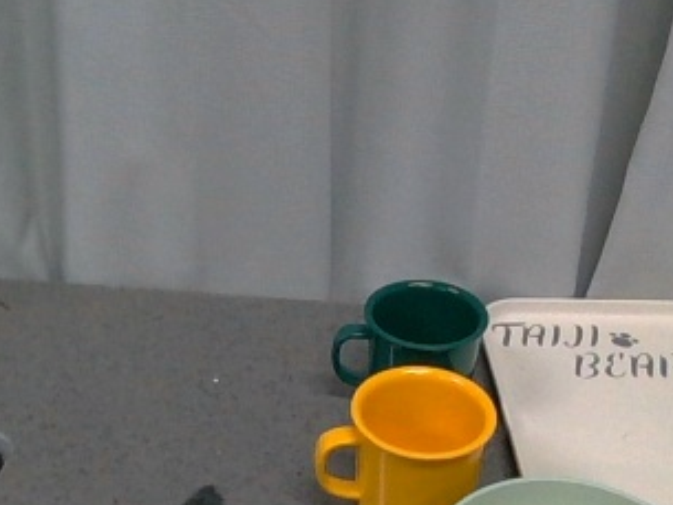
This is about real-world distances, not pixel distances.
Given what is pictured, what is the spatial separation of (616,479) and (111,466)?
302mm

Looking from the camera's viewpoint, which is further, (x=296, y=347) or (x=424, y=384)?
(x=296, y=347)

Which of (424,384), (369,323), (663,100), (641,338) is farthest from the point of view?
(641,338)

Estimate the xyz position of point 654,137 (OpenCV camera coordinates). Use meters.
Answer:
(0.216, -0.077, 0.600)

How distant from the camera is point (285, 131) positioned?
2.056 feet

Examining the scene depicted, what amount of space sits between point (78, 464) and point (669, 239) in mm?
439

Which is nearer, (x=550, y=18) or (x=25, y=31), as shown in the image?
(x=550, y=18)

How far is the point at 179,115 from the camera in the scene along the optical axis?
632 mm

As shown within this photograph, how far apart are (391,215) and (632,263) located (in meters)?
0.184

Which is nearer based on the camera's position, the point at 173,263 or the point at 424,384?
the point at 424,384

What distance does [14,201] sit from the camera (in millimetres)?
684

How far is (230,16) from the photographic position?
59.2cm

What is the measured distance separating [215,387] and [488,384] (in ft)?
0.610

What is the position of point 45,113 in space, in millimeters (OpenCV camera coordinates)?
(-209, -98, 657)

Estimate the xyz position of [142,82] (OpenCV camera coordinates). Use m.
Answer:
(-0.132, -0.114, 0.624)

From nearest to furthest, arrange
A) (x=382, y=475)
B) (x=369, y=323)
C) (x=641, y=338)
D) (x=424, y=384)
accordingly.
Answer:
1. (x=382, y=475)
2. (x=424, y=384)
3. (x=369, y=323)
4. (x=641, y=338)

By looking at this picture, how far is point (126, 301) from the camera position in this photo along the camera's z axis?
2.259ft

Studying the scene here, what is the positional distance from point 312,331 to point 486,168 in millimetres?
173

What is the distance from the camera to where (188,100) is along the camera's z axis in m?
0.625

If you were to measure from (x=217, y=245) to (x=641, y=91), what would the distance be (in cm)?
32.3

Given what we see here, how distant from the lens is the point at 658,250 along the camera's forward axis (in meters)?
0.649

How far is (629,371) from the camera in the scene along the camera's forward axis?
1.997 ft

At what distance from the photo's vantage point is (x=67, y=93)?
63.6 cm
